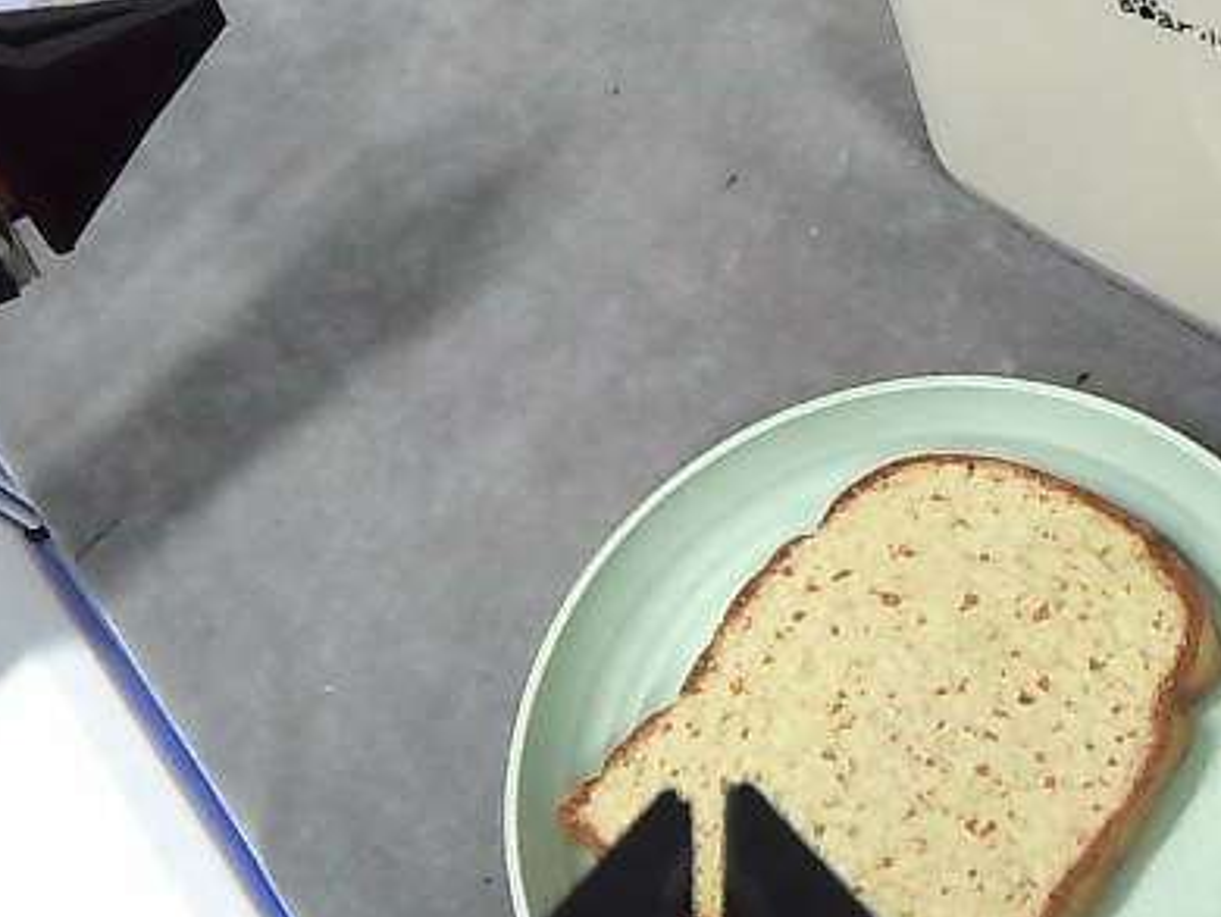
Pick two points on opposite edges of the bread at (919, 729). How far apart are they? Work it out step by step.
True size ≈ 11.0 cm
Edges: (729, 604), (1116, 859)
Size in pixels = sqrt((1116 - 729)^2 + (859 - 604)^2) = 463 px
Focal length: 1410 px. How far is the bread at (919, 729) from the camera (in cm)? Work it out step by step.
Depth = focal length * true size / size in pixels = 1410 * 11.0 / 463 = 33.5 cm
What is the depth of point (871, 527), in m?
0.355
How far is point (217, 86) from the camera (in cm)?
60.4
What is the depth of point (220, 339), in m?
0.520
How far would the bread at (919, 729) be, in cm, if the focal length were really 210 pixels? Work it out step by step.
Depth = focal length * true size / size in pixels = 210 * 11.0 / 463 = 5.0 cm
